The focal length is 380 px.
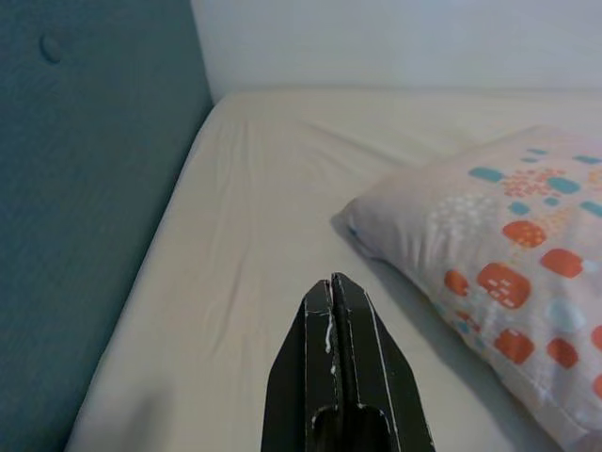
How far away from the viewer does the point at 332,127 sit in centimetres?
75.4

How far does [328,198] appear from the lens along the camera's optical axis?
606mm

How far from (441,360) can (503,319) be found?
88 millimetres

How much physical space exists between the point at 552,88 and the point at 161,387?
97.8cm

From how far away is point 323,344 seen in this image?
7.9 centimetres

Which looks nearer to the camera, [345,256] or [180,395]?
[180,395]

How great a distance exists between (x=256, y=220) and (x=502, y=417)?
14.85 inches

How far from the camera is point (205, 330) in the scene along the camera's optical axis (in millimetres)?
430

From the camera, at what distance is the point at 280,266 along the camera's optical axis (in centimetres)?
50.3

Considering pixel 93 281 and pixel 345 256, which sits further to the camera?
pixel 345 256

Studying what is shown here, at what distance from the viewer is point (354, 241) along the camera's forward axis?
0.536 meters

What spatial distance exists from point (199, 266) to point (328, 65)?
0.549 m

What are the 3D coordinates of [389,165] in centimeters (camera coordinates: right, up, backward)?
(15.2, 10.4, -66.8)

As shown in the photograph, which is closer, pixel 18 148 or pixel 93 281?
pixel 18 148

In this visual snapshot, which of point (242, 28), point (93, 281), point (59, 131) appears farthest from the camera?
point (242, 28)

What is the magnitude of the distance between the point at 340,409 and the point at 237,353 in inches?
14.46

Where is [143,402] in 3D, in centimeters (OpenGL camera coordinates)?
(-15.3, -17.1, -37.1)

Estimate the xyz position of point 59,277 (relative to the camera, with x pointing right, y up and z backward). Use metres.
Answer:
(-0.223, -0.048, -0.355)

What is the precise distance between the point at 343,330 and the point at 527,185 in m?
0.412

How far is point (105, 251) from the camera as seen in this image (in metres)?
0.433

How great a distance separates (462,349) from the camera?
0.410m

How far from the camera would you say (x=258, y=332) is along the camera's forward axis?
0.431m

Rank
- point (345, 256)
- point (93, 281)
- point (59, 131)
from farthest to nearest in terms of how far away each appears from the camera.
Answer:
point (345, 256) → point (93, 281) → point (59, 131)
